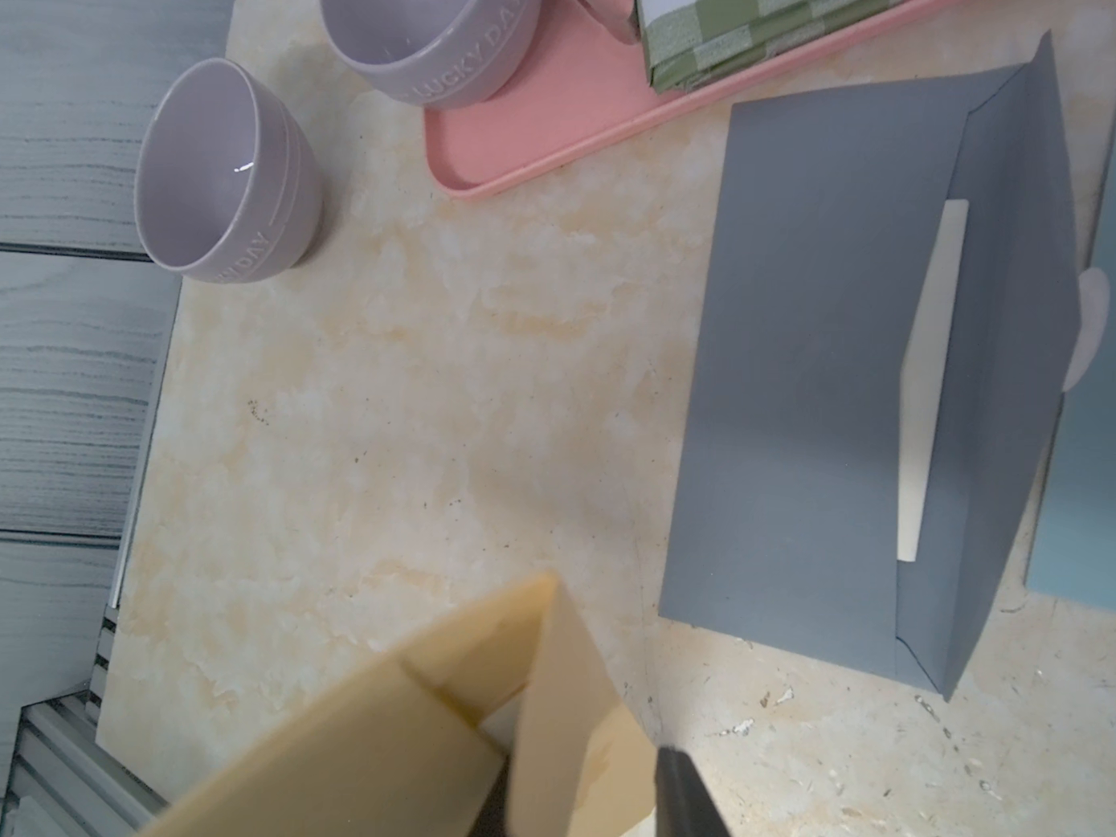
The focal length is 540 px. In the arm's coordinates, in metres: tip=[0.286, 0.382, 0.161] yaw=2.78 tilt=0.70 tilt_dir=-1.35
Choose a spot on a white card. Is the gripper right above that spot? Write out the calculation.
White card: pixel (932, 380)
Going straight down, the gripper lands at: (750, 621)
Error right in the image ≈ 0.070 m
Error up in the image ≈ 0.089 m
Image right, in the arm's axes = (cos(yaw), sin(yaw)) = (cos(2.78), sin(2.78)) = (-0.935, 0.354)
Image up, in the arm's axes = (-sin(yaw), cos(yaw)) = (-0.354, -0.935)
Move = error right · image right + error up · image up = 0.070 · (-0.935, 0.354) + 0.089 · (-0.354, -0.935) = (-0.097, -0.058) m
Goal = tip + move = (0.286, 0.382) + (-0.097, -0.058) = (0.189, 0.324) m
Distance to move = √((-0.097)² + (-0.058)²) = 0.113 m
Lined up (within 0.02 m)? 0.113 ≥ 0.02, so no
